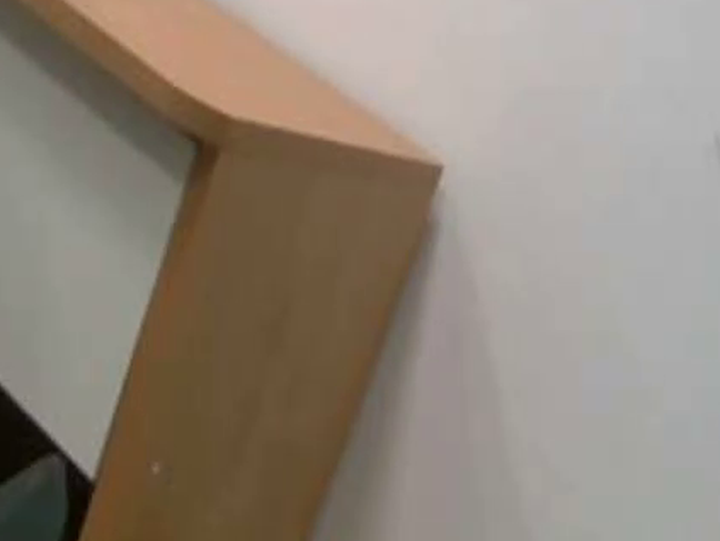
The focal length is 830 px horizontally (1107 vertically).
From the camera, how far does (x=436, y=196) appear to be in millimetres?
689

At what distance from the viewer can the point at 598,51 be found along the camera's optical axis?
64.0 cm

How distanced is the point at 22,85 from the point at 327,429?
325mm

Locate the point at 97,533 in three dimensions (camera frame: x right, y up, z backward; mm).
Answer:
(-141, -106, -433)

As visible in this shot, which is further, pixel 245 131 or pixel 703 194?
pixel 703 194

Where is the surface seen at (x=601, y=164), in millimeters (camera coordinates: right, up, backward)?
(182, 59, -640)

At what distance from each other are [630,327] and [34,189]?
428mm

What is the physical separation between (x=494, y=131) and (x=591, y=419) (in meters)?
0.186

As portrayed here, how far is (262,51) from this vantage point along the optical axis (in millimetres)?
652

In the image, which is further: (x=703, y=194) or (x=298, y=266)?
(x=703, y=194)

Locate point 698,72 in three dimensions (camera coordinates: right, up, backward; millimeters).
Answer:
(243, 105, -613)

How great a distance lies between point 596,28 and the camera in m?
0.641

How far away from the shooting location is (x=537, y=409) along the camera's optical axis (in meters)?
0.660

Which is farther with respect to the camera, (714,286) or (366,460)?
(366,460)

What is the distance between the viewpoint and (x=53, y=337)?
43.5 cm

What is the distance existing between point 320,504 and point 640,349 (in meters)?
0.289

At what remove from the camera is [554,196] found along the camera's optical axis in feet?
2.144

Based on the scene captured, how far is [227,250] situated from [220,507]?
0.568 feet

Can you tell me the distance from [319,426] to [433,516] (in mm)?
125

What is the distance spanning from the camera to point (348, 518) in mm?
729

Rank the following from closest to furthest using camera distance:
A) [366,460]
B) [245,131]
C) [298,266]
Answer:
[245,131], [298,266], [366,460]

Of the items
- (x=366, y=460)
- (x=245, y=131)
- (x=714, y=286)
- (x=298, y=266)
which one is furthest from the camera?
(x=366, y=460)

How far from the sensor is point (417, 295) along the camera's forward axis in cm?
69.8
